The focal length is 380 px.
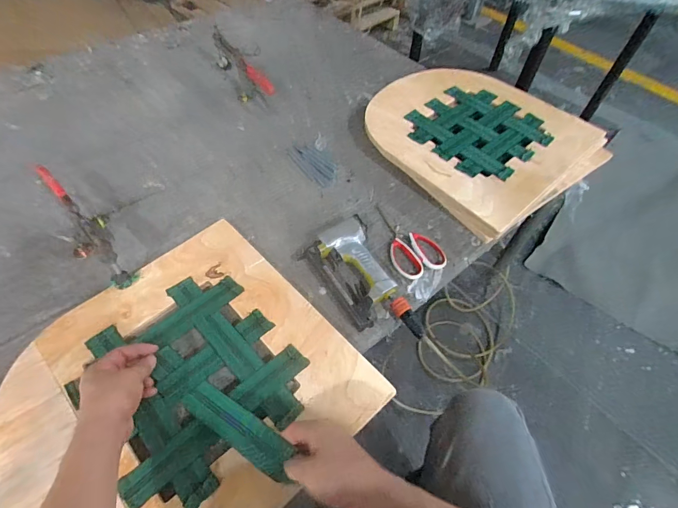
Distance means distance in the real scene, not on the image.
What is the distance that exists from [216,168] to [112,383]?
0.517m

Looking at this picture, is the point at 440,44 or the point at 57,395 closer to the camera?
the point at 57,395

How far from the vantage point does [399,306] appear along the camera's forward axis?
2.091 feet

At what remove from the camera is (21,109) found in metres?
0.925

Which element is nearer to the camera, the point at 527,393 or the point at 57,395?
the point at 57,395

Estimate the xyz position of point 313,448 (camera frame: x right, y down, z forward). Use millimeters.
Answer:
(-29, 223, 439)

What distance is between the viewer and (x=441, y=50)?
7.008 ft

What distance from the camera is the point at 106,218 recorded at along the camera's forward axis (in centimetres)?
74.6

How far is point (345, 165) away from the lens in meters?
0.871

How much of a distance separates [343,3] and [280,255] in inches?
79.03

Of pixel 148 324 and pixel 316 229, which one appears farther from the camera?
pixel 316 229

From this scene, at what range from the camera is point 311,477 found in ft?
1.360

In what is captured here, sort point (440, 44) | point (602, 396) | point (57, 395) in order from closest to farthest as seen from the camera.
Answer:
point (57, 395), point (602, 396), point (440, 44)

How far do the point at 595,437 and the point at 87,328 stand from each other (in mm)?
1237

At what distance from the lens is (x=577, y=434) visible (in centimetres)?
104.4

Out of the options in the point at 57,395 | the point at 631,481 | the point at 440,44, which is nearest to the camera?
the point at 57,395

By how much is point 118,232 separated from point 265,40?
2.606 feet

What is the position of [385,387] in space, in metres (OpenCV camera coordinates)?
(0.069, 0.199, 0.569)

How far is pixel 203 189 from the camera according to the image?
809 mm

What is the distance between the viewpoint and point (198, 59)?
43.51 inches

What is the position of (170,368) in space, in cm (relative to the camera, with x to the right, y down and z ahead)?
(-24.7, 16.9, 56.3)

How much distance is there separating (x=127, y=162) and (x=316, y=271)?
0.507m

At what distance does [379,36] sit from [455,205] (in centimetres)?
210.2
